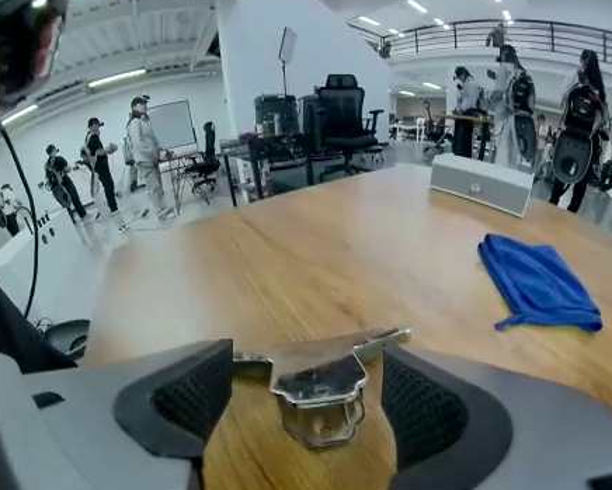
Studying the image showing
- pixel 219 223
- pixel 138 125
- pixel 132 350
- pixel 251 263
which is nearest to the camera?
pixel 132 350

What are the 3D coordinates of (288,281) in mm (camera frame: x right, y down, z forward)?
(-21, 44, 251)

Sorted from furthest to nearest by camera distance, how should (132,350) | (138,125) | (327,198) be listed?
(138,125) → (327,198) → (132,350)

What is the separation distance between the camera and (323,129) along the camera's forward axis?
209.1cm

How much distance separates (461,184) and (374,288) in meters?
0.416

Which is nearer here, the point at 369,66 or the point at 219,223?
the point at 219,223

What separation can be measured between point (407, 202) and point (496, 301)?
29.1 cm

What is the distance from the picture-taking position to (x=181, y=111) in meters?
3.471

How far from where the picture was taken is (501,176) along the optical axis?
1.225ft

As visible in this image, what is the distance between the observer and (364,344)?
120mm

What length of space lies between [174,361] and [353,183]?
586 millimetres

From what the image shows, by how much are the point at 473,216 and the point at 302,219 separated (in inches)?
13.56

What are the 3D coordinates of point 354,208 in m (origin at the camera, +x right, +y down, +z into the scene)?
(0.099, -0.075, 0.425)

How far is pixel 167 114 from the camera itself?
3.334 meters

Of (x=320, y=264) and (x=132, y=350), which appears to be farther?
(x=320, y=264)

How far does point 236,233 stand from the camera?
1.210 feet

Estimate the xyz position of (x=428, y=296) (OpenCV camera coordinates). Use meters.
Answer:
(0.133, 0.056, 0.207)

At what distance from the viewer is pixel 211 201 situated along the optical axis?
319.4 cm

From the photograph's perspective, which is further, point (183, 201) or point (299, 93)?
point (183, 201)

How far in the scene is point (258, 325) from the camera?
0.198 m

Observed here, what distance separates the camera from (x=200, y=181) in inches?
146.09

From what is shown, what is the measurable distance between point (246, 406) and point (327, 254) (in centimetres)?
20.6

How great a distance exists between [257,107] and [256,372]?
320.2 centimetres
